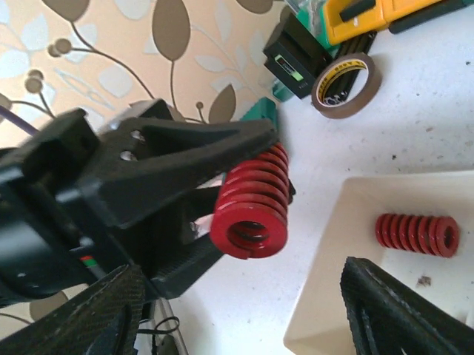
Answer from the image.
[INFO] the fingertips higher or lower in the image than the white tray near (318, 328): higher
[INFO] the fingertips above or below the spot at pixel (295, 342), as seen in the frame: above
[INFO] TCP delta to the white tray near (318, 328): 0.063 meters to the right, 0.132 meters down, 0.075 meters forward
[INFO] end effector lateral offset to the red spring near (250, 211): 0.005 meters to the right
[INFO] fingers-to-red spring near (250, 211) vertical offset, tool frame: 0.012 meters up
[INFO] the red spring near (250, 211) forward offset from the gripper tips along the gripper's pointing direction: 0.020 meters
